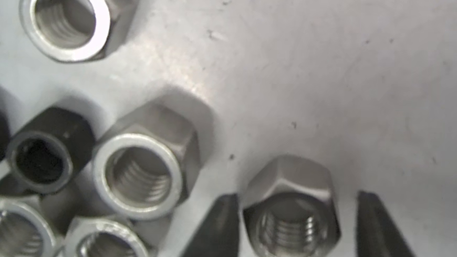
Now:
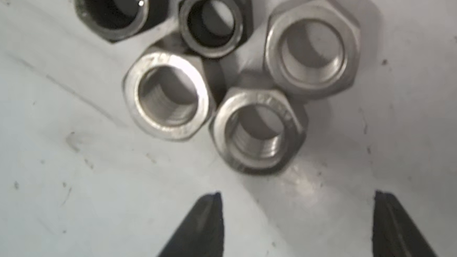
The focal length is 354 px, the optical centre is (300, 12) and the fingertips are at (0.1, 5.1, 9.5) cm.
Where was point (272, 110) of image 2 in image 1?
[116, 235]
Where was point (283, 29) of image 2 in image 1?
[105, 160]
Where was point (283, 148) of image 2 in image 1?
out of view
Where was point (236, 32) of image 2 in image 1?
[66, 165]
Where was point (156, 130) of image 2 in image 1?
out of view
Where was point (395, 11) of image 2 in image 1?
[230, 109]
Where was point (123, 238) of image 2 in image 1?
out of view
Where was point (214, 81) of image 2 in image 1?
[57, 215]
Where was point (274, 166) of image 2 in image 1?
out of view
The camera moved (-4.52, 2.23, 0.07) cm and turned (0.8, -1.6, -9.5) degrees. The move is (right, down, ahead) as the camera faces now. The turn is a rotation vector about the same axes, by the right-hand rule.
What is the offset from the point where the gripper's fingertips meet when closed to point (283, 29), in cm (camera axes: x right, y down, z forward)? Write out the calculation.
Same point in image 1: (105, 160)
Lens distortion: small
Without the rotation = (105, 160) rotated by (-0.8, 1.6, 9.5) degrees = (95, 130)
Shift in x = 95 - 283 = -188 px
Pixels from centre = 95 - 300 = -205 px
Depth = (focal length * move right - pixels from centre * move ahead) / shift = (354 * (-4.52) - (-205) * 0.07) / (-188) = (-1600.08 - (-14.35)) / (-188) = -1585.73 / (-188) = 8.4 cm
Right of the camera = (x - centre x) * depth / focal length = (283 - 300) * 8.4 / 354 = -0.4 cm
Down from the camera = (y - centre y) * depth / focal length = (29 - 12) * 8.4 / 354 = 0.4 cm
Offset = (right, down, depth) - fingertips = (-0.4, 0.4, 8.4) - (0.1, 5.1, 9.5) = (-0.5, -4.7, -1.1) cm
Between the fingers? no
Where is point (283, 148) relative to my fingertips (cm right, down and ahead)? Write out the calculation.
Same point in image 1: out of view, so can't triangulate
Depth by eye ~ 9.3 cm
Right of the camera ~ -0.4 cm
Down from the camera ~ 3.3 cm
Offset = (right, down, depth) - fingertips = (-0.4, 3.3, 9.3) - (0.1, 5.1, 9.5) = (-0.5, -1.8, -0.2) cm
Between the fingers? maybe
